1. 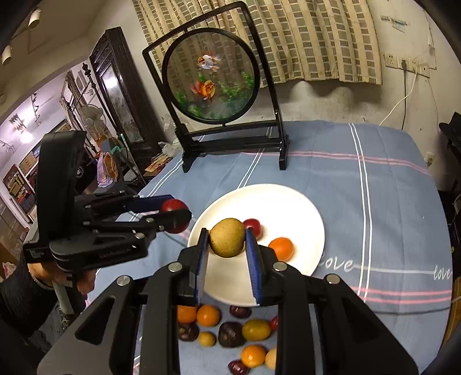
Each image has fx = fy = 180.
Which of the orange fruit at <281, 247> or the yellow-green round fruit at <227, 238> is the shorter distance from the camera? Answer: Closer: the yellow-green round fruit
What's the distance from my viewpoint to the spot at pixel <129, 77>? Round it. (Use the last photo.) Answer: Its depth is about 1.15 metres.
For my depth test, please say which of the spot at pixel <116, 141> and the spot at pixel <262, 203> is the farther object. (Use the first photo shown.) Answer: The spot at pixel <116, 141> is further away.
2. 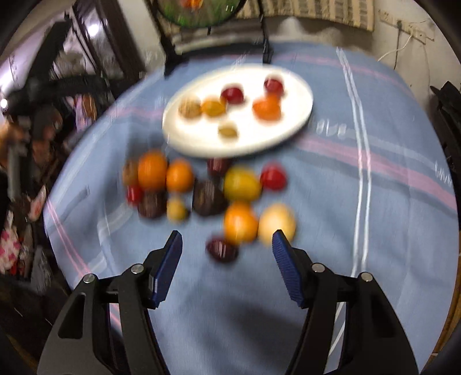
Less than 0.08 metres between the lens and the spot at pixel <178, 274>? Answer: No.
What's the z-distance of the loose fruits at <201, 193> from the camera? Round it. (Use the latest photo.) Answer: 0.19 metres, roughly.
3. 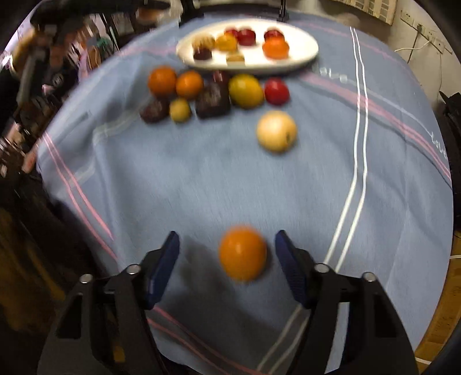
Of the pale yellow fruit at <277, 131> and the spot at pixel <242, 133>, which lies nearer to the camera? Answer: The pale yellow fruit at <277, 131> is closest.
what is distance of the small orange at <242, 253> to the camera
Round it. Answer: I'd say 0.11 metres.
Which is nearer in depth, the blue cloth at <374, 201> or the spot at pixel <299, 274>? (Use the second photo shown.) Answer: the spot at pixel <299, 274>
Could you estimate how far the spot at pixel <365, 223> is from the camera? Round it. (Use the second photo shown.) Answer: It's roughly 0.15 metres from the lens.
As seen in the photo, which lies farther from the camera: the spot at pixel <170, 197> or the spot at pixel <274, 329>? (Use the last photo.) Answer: the spot at pixel <170, 197>
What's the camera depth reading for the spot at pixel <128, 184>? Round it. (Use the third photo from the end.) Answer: Its depth is about 1.98 metres.
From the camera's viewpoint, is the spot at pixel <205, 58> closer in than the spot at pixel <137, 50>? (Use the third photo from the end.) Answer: Yes.
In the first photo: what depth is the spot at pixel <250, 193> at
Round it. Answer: Its depth is about 0.39 metres.
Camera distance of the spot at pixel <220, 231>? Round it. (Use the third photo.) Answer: About 0.14 metres from the camera.
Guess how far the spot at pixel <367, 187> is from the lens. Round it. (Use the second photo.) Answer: It's about 0.17 metres away.
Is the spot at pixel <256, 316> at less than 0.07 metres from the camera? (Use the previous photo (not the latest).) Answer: No.
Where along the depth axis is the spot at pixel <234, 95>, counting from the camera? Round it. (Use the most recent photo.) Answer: The camera is 0.17 metres from the spot at pixel <234, 95>.
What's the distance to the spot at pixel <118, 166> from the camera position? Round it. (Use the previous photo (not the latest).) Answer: The camera is 0.30 metres from the spot at pixel <118, 166>.
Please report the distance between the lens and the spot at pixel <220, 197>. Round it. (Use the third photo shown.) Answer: Somewhere near 0.15 metres.
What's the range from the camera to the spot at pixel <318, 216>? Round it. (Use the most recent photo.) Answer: 0.14 metres, roughly.
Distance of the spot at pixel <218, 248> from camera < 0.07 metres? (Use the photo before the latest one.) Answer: No.
